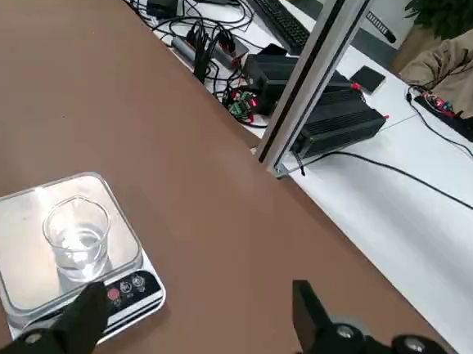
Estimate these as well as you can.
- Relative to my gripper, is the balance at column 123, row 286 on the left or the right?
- left
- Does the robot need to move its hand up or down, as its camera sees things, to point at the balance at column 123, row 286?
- down
